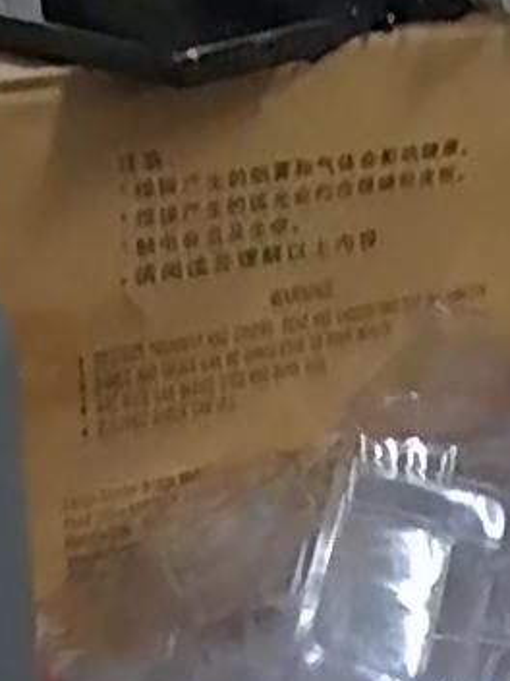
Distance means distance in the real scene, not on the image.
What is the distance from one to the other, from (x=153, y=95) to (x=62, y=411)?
13.3 centimetres

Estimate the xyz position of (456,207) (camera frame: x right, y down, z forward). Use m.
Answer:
(0.089, -0.058, 0.541)

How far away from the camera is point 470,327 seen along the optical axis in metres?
0.568

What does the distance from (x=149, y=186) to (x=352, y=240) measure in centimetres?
10.1

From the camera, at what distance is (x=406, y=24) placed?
48.9 centimetres

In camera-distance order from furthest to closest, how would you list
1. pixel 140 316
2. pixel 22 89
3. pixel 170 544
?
pixel 170 544 → pixel 140 316 → pixel 22 89

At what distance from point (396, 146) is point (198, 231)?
0.094 m

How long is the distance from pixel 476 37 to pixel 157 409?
0.202 metres

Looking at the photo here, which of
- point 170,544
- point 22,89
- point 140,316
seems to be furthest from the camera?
point 170,544

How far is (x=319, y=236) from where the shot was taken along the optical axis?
1.678ft

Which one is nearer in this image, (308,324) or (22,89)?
(22,89)

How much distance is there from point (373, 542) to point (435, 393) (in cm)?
11.5

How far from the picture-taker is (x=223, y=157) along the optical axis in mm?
477

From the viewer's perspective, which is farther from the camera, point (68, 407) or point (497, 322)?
point (497, 322)

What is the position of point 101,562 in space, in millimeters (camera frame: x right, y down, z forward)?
(-71, 102, 529)

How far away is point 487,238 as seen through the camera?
1.819 ft

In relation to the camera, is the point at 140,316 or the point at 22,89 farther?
the point at 140,316

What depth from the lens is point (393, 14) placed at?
0.482 meters

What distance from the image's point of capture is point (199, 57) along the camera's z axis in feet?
1.342

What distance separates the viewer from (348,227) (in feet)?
1.700

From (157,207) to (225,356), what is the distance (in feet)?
0.255

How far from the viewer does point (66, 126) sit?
44.4 centimetres

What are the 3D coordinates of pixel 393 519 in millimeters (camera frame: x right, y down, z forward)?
(58, 75, 487)
